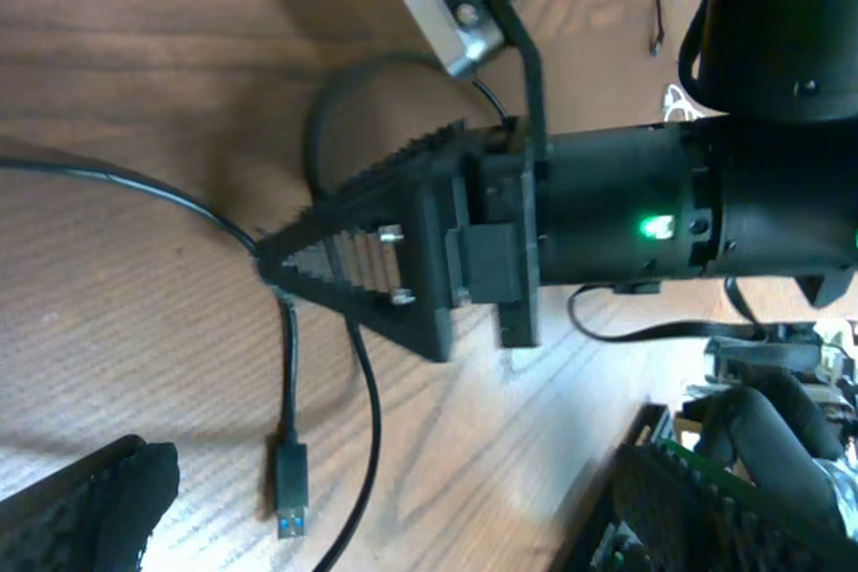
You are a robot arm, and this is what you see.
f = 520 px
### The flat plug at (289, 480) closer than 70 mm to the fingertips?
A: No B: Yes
A

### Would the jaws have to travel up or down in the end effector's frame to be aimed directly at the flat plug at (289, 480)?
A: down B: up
A

